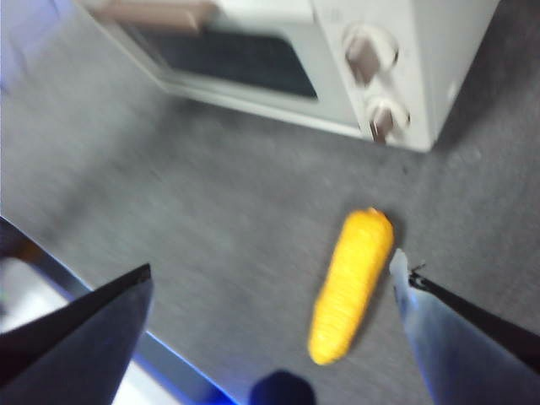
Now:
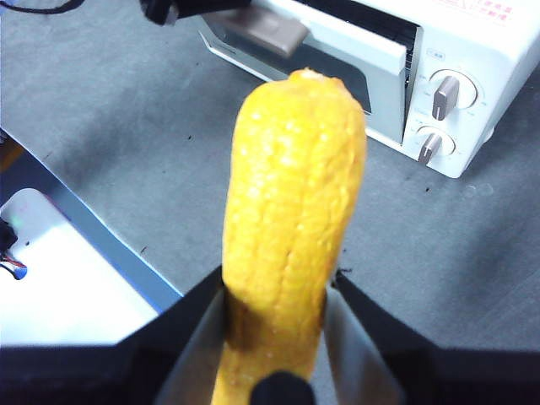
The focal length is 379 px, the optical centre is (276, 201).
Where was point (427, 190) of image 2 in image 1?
[405, 172]
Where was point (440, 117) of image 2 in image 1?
[364, 85]
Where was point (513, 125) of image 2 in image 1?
[489, 76]
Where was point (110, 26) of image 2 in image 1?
[74, 88]
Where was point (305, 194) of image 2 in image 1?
moved
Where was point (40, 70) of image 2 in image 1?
[19, 146]
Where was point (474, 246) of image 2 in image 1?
[471, 223]
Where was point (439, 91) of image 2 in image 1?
[349, 53]
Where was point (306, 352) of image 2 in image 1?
moved
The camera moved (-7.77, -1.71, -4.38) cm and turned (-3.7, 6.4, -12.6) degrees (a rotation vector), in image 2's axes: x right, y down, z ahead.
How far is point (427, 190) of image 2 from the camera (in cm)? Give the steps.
In image 1: (405, 172)
Lens distortion: small
Without the rotation = (405, 172) rotated by (3.7, -6.4, 12.6) degrees = (366, 172)
Shift in x = 366 - 427 = -61 px
Pixels from centre = 366 - 276 = 90 px
Depth = (focal length · move right - pixels from centre · move ahead) / shift = (379 · (-7.77) - 90 · (-4.38)) / (-61) = (-2944.83 - (-394.2)) / (-61) = -2550.63 / (-61) = 41.8 cm
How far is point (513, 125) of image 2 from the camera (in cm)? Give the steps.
In image 1: (489, 76)
Lens distortion: small
Without the rotation = (489, 76) rotated by (3.7, -6.4, 12.6) degrees = (463, 100)
Shift in x = 463 - 513 = -50 px
Pixels from centre = 463 - 276 = 187 px
Depth = (focal length · move right - pixels from centre · move ahead) / shift = (379 · (-7.77) - 187 · (-4.38)) / (-50) = (-2944.83 - (-819.06)) / (-50) = -2125.77 / (-50) = 42.5 cm
